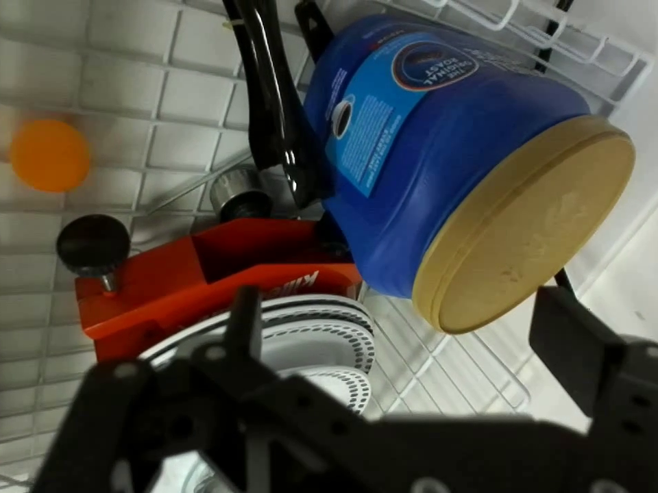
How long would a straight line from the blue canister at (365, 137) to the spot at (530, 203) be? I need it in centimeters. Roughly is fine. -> 9 cm
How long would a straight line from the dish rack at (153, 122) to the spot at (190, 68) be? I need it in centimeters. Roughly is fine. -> 4 cm
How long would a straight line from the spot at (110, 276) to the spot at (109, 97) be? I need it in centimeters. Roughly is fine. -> 10 cm
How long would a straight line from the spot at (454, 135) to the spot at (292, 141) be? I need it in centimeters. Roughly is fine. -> 8 cm
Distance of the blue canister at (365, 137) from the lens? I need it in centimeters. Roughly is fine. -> 27 cm
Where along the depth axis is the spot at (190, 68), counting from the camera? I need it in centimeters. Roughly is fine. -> 28 cm
